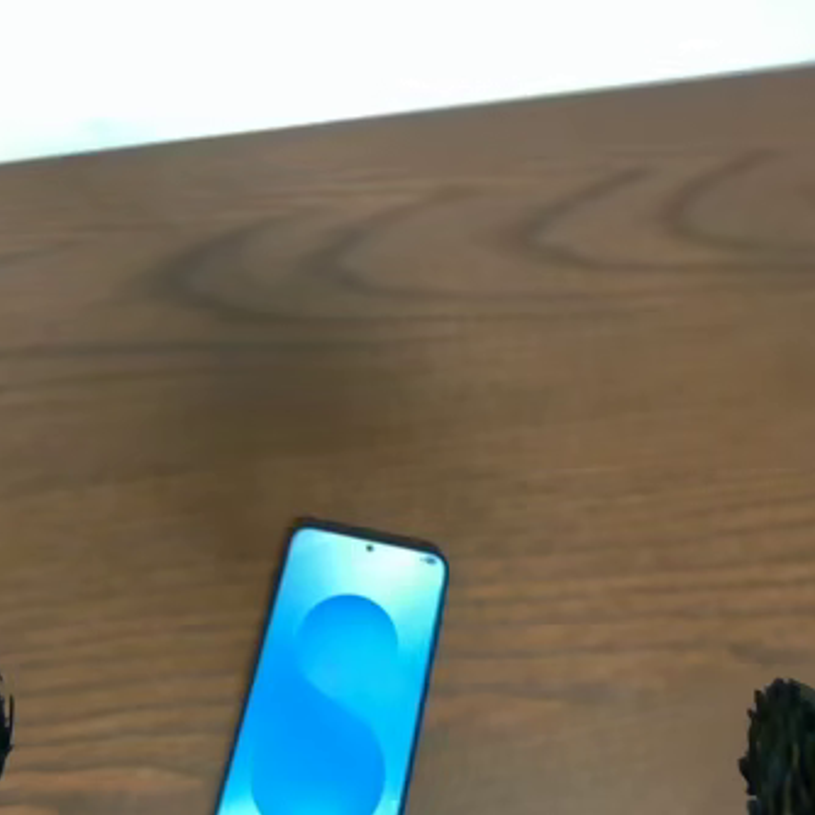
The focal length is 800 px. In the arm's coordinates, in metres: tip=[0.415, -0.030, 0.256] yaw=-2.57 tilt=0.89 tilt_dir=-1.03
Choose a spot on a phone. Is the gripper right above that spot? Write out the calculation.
Phone: pixel (308, 813)
Where the gripper would land: (347, 782)
Gap right in the image ≈ -0.015 m
Gap up in the image ≈ -0.012 m
Image right, in the arm's axes = (cos(yaw), sin(yaw)) = (cos(-2.57), sin(-2.57)) = (-0.841, -0.541)
Image up, in the arm's axes = (-sin(yaw), cos(yaw)) = (0.541, -0.841)
Move = gap right * image right + gap up * image up = -0.015 * (-0.841, -0.541) + (-0.012) * (0.541, -0.841) = (0.006, 0.018) m
Target = tip + move = (0.415, -0.030) + (0.006, 0.018) = (0.421, -0.012) m
Length of the move = sqrt(0.006^2 + 0.018^2) = 0.019 m
Lined up (within 0.02 m)? 0.019 < 0.02, so yes
